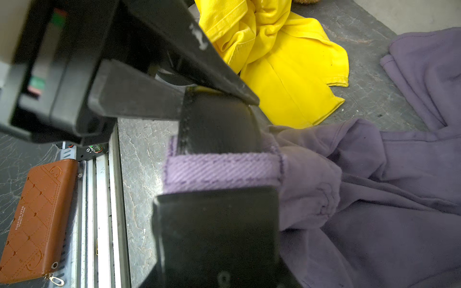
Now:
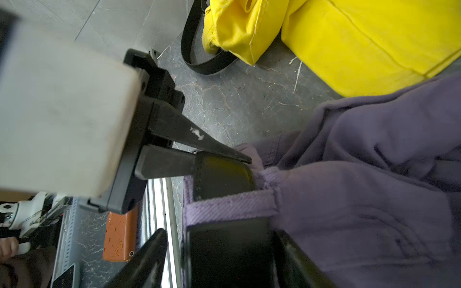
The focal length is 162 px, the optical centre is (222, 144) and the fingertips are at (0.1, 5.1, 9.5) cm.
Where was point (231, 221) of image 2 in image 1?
[229, 188]
